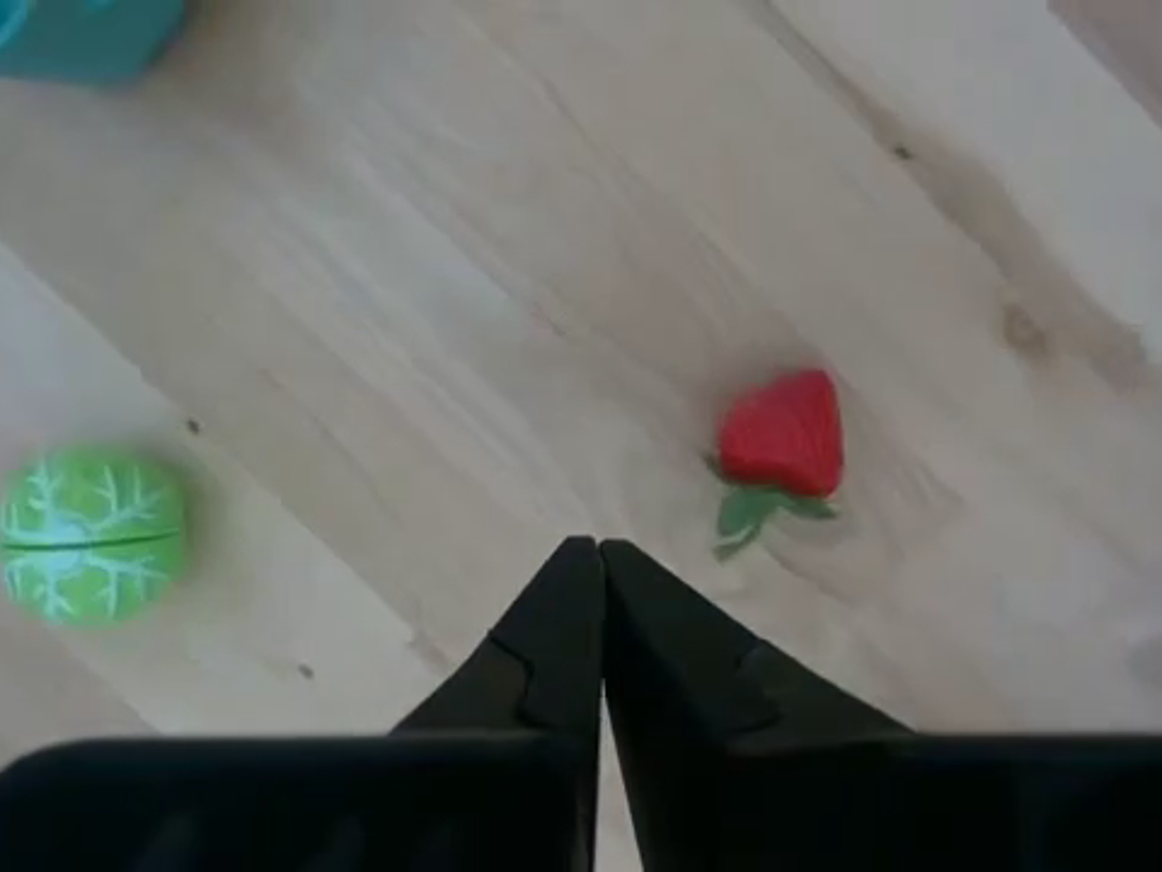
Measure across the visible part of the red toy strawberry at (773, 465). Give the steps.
Actual size: about 3.0 cm
Edges: (715, 465), (841, 465)
Size in pixels = 841 - 715 = 126 px
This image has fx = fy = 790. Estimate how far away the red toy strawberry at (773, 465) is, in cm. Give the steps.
Depth = focal length * actual size / size in pixels = 790 * 3.0 / 126 = 18.8 cm
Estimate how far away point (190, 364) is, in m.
0.232
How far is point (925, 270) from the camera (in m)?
0.200
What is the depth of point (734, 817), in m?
0.058
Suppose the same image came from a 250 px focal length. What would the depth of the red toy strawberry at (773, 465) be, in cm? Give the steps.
Depth = focal length * actual size / size in pixels = 250 * 3.0 / 126 = 6.0 cm
